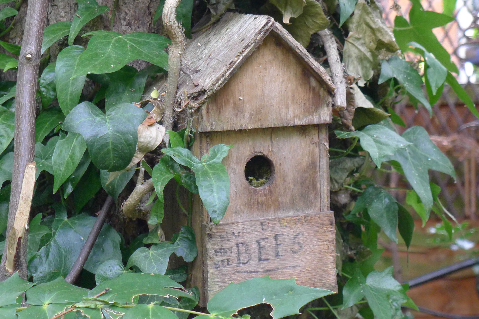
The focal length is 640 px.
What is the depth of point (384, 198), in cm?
71.5
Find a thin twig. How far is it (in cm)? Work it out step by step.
Location: (89, 241)
Endpoints: (69, 282), (111, 197)
Apparent size = √((111 − 69)² + (282 − 197)²) = 95 px
Real size ≈ 9.7 cm
Depth = focal length × real size / apparent size = 640 × 9.7 / 95 = 65.3 cm
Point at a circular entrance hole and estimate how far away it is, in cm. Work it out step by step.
Location: (258, 170)
Endpoints: (252, 186), (264, 156)
Apparent size = √((264 − 252)² + (186 − 156)²) = 32 px
Real size ≈ 3.5 cm
Depth = focal length × real size / apparent size = 640 × 3.5 / 32 = 70.0 cm
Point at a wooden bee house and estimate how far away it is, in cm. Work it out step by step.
Location: (264, 154)
Endpoints: (247, 16), (276, 276)
Apparent size = √((276 − 247)² + (276 − 16)²) = 262 px
Real size ≈ 25.5 cm
Depth = focal length × real size / apparent size = 640 × 25.5 / 262 = 62.3 cm
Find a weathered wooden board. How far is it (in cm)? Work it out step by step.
Location: (267, 93)
Endpoints: (198, 111), (318, 81)
Apparent size = √((318 − 198)² + (111 − 81)²) = 124 px
Real size ≈ 11.8 cm
Depth = focal length × real size / apparent size = 640 × 11.8 / 124 = 60.9 cm
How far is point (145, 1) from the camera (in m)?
0.721
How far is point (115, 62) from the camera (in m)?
0.604
